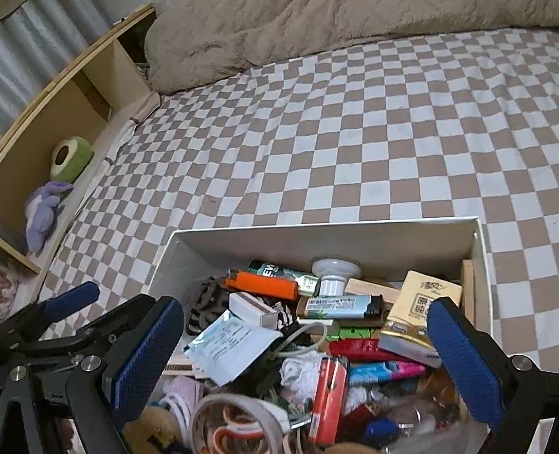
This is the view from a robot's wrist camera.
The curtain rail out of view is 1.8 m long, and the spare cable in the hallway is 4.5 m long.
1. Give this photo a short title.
Gripper Over a Cluttered Box
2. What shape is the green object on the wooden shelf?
It is a round roll with a hole in the middle.
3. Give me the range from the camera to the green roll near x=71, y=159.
73.1 centimetres
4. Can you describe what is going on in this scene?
A gripper with two dark jaws is held over an open container packed with mixed small items. The container sits on a checked cloth, with a brown cushion behind it and a wooden shelf off to the left.
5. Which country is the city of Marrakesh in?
Morocco
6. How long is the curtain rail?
1.8 m
